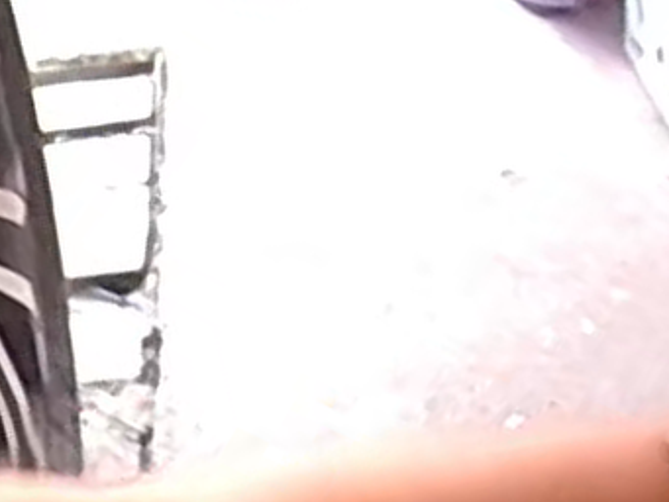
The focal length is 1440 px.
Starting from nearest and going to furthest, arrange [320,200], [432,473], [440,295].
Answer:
1. [432,473]
2. [440,295]
3. [320,200]

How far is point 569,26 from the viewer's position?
6.363ft

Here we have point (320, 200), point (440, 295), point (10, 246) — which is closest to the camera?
point (10, 246)

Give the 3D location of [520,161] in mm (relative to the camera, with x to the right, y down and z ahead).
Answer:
(214, -103, 1647)

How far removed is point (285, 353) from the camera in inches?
53.60

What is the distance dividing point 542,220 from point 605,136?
0.257 metres

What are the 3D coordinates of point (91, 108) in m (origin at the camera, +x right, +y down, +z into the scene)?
(-0.305, -0.179, 1.841)

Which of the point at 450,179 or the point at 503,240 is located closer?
the point at 503,240

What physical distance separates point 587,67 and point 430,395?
719 millimetres

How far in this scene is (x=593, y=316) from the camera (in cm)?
137.2

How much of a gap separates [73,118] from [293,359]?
0.604 m

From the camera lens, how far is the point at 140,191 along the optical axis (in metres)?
1.678

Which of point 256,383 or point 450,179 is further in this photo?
point 450,179

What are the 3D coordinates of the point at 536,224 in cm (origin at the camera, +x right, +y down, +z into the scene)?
(21.0, -2.8, 149.3)

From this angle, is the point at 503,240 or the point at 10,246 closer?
the point at 10,246

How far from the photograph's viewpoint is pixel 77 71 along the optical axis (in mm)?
1955

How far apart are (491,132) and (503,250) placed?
0.986ft

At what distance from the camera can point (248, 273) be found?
154.4cm

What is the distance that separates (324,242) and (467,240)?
15.4 centimetres

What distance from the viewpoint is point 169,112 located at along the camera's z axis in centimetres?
184.2

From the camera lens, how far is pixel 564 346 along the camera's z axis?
1347 millimetres

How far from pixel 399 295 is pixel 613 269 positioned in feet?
0.735

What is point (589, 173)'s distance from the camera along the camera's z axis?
1620 mm
